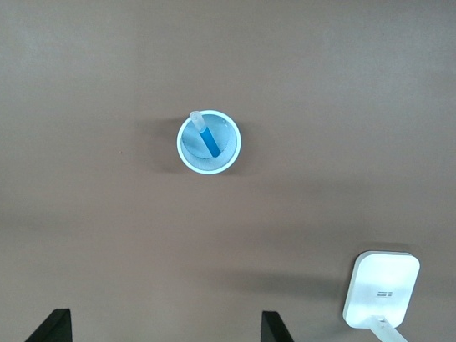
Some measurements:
Can you confirm the cup at pixel x=225, y=154 lies to the right of the end effector? Yes or no?
Yes.

How much should the hand move up or down, in its own frame, to line up with the cup at pixel x=225, y=154? Say it as you would aloud.
Up nine centimetres.

What's the approach distance from the fingertips to the cup at pixel x=225, y=154? Say it as you would aloud.
Thirty-six centimetres.

